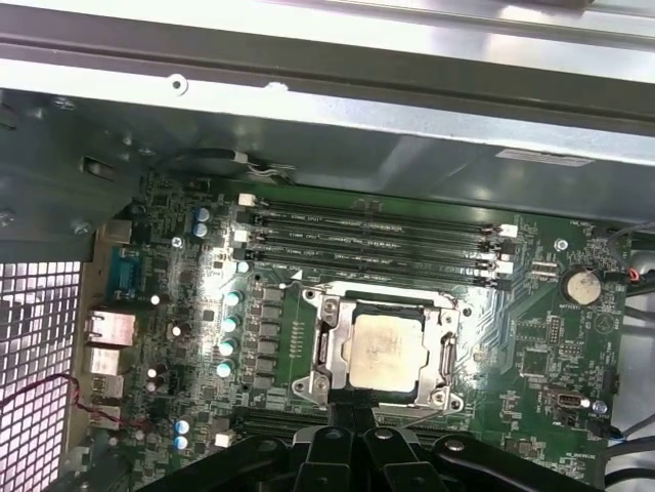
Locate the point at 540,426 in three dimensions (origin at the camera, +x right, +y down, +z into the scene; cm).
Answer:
(13.1, 10.7, 24.5)

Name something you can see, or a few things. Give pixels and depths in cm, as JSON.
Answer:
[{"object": "cpu", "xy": [386, 347], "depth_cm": 23.6}]

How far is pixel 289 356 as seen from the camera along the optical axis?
0.801 ft

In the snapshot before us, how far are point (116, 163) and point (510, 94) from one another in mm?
157

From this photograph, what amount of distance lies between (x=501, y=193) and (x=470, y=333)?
90 mm

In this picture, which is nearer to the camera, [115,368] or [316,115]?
[316,115]

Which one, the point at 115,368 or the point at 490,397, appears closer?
the point at 115,368

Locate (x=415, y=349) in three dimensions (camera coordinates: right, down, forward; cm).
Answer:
(5.1, 5.7, 23.7)

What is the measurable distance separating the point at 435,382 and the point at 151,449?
0.176m

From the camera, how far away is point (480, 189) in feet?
0.654

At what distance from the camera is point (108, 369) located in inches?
8.49

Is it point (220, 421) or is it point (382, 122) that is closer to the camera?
point (382, 122)

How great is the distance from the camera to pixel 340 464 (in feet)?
0.311

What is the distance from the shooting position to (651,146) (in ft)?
0.310

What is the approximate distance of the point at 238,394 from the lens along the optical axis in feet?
0.801

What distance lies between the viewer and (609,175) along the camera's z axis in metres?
0.148

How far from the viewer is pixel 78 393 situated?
0.212 meters
